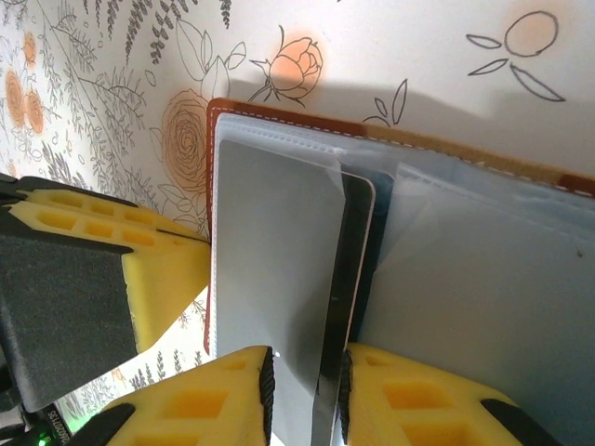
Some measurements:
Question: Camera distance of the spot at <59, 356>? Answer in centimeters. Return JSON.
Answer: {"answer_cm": 10.5}

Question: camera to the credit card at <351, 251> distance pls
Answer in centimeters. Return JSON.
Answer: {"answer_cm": 8.9}

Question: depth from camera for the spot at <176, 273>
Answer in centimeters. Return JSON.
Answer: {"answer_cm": 12.0}

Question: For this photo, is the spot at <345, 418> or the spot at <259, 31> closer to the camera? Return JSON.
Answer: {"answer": "spot at <345, 418>"}

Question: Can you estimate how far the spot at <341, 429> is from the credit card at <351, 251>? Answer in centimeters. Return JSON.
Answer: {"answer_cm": 5.0}

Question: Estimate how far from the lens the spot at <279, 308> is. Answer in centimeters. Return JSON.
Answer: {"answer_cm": 10.6}

